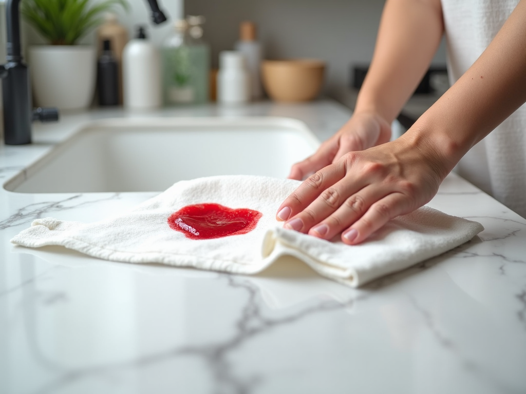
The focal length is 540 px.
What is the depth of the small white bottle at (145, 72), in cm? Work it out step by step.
Edge pixels: (140, 25), (143, 109)
Real span ≈ 24.3 cm
Span in pixels = √((143 − 140)² + (109 − 25)²) = 84 px
Depth = focal length × real span / span in pixels = 540 × 24.3 / 84 = 156.2 cm
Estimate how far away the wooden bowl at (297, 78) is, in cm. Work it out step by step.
Edge pixels: (261, 80), (324, 79)
Real span ≈ 20.1 cm
Span in pixels = √((324 − 261)² + (80 − 79)²) = 63 px
Depth = focal length × real span / span in pixels = 540 × 20.1 / 63 = 172.3 cm
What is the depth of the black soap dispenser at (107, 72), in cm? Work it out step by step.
Edge pixels: (107, 39), (108, 105)
Real span ≈ 19.9 cm
Span in pixels = √((108 − 107)² + (105 − 39)²) = 66 px
Depth = focal length × real span / span in pixels = 540 × 19.9 / 66 = 162.8 cm
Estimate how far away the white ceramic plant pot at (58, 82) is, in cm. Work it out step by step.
Edge pixels: (30, 77), (95, 77)
Real span ≈ 18.3 cm
Span in pixels = 95 − 30 = 65 px
Depth = focal length × real span / span in pixels = 540 × 18.3 / 65 = 152.0 cm
